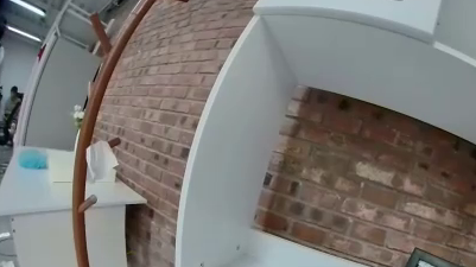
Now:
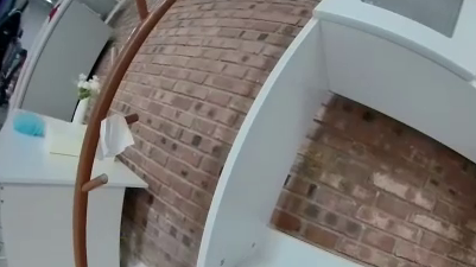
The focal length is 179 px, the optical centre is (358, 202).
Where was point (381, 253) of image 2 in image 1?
[372, 246]
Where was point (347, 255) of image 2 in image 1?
[336, 251]
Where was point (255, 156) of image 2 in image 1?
[216, 159]
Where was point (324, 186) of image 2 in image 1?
[306, 182]
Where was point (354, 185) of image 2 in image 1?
[336, 178]
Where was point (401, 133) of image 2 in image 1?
[382, 117]
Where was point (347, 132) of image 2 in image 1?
[323, 123]
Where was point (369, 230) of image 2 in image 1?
[357, 223]
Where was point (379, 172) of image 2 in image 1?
[361, 161]
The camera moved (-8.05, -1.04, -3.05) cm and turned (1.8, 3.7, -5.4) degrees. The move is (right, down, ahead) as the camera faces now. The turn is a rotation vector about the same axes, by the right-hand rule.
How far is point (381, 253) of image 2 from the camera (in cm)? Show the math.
In image 1: (372, 246)
Lens distortion: small
With the camera's turn undone = (372, 246) rotated by (-1.8, -3.7, 5.4) degrees = (356, 252)
Disparity in x = 356 - 381 = -25 px
Pixels from centre = 356 - 358 = -2 px
Depth = (focal length · move right - pixels from centre · move ahead) / disparity = (179 · (-8.05) - (-2) · (-3.05)) / (-25) = (-1440.95 - 6.1) / (-25) = -1447.05 / (-25) = 57.9 cm
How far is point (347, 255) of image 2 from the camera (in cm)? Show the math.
In image 1: (336, 251)
Lens distortion: small
With the camera's turn undone = (336, 251) rotated by (-1.8, -3.7, 5.4) degrees = (319, 255)
Disparity in x = 319 - 347 = -28 px
Pixels from centre = 319 - 358 = -39 px
Depth = (focal length · move right - pixels from centre · move ahead) / disparity = (179 · (-8.05) - (-39) · (-3.05)) / (-28) = (-1440.95 - 118.95) / (-28) = -1559.9 / (-28) = 55.7 cm
